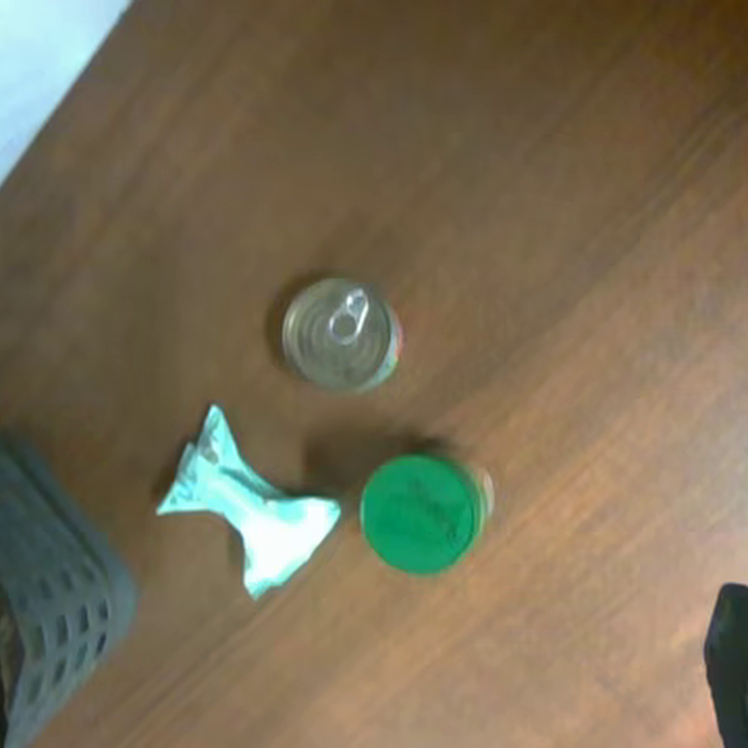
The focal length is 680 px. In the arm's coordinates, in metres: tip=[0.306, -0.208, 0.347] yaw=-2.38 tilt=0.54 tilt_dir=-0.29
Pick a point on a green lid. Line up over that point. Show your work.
Green lid: at (422, 501)
Where the gripper would land: (529, 447)
Error right in the picture: about -0.052 m
Error up in the picture: about -0.026 m
Picture right, in the arm's axes = (cos(yaw), sin(yaw)) = (cos(-2.38), sin(-2.38)) = (-0.724, -0.690)
Picture up, in the arm's axes = (-sin(yaw), cos(yaw)) = (0.690, -0.724)
Move = error right * picture right + error up * picture up = -0.052 * (-0.724, -0.690) + (-0.026) * (0.690, -0.724) = (0.020, 0.055) m
Goal = tip + move = (0.306, -0.208) + (0.020, 0.055) = (0.326, -0.153) m
Distance to move = sqrt(0.020^2 + 0.055^2) = 0.059 m
Already lined up (within 0.02 m)? 0.059 >= 0.02, so no
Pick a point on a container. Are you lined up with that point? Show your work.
Container: at (339, 325)
Where the gripper would land: (529, 447)
Error right in the picture: about -0.119 m
Error up in the picture: about 0.079 m
Picture right, in the arm's axes = (cos(yaw), sin(yaw)) = (cos(-2.38), sin(-2.38)) = (-0.724, -0.690)
Picture up, in the arm's axes = (-sin(yaw), cos(yaw)) = (0.690, -0.724)
Move = error right * picture right + error up * picture up = -0.119 * (-0.724, -0.690) + 0.079 * (0.690, -0.724) = (0.141, 0.025) m
Goal = tip + move = (0.306, -0.208) + (0.141, 0.025) = (0.447, -0.183) m
Distance to move = sqrt(0.141^2 + 0.025^2) = 0.143 m
Lined up (within 0.02 m)? 0.143 >= 0.02, so no
